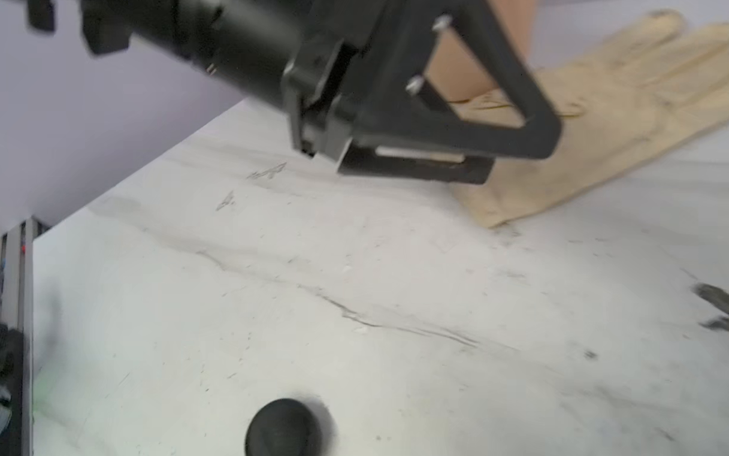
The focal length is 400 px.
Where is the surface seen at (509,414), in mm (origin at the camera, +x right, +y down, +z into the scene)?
(80, 100, 234)

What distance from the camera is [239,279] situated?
1.134 feet

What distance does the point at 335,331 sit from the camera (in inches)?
11.49

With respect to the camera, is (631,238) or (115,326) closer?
(631,238)

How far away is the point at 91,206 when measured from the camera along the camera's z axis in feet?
1.60

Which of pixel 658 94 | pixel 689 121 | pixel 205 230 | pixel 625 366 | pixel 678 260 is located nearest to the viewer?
pixel 625 366

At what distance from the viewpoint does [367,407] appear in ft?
0.82

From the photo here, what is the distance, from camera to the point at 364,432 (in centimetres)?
24.1

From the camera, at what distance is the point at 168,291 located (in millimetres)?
357

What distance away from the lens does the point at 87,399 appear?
29.7 centimetres

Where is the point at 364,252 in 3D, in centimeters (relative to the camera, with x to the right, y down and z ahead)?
(-0.2, 2.0, 33.5)

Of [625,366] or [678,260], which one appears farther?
[678,260]

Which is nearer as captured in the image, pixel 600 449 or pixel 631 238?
pixel 600 449

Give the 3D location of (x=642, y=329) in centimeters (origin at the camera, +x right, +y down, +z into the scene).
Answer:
(15.6, 5.6, 25.2)

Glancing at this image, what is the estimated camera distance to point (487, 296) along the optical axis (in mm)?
285

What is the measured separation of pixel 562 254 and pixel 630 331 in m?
0.06

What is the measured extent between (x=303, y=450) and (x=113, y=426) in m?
0.17

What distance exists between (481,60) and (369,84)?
49 mm

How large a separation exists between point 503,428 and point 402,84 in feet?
0.60

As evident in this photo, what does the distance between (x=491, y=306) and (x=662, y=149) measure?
167 millimetres

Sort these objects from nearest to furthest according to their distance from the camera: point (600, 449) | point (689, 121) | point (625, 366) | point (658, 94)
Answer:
point (600, 449)
point (625, 366)
point (689, 121)
point (658, 94)

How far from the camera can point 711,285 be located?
0.26 metres

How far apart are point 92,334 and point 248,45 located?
325 millimetres
